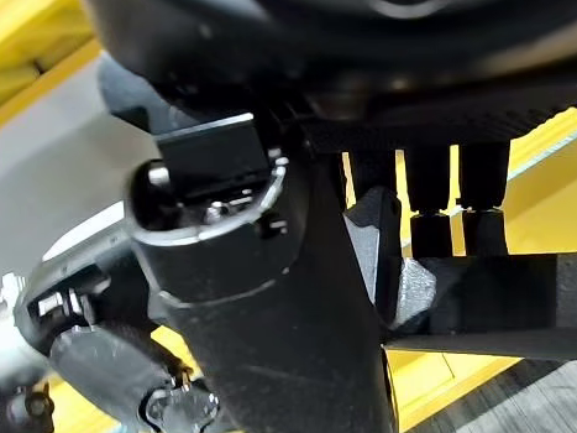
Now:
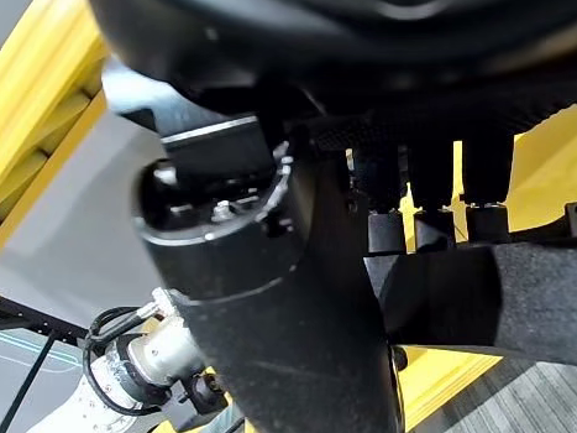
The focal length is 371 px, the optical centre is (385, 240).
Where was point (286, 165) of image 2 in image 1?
on the gripper
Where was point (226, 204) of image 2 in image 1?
on the gripper
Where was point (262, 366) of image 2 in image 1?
on the gripper
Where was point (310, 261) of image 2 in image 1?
on the gripper
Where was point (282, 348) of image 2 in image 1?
on the gripper
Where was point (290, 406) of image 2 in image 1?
on the gripper
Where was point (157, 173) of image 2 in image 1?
on the gripper
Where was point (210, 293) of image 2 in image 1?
on the gripper
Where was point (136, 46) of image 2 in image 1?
on the gripper
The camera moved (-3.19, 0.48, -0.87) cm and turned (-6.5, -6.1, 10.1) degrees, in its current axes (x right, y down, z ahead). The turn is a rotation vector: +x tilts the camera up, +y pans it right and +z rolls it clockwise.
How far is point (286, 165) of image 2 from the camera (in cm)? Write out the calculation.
In image 1: it moves with the camera, so can't triangulate
Depth ≈ 6.0 cm
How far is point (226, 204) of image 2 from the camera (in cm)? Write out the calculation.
In image 1: it moves with the camera, so can't triangulate
Depth ≈ 5.9 cm
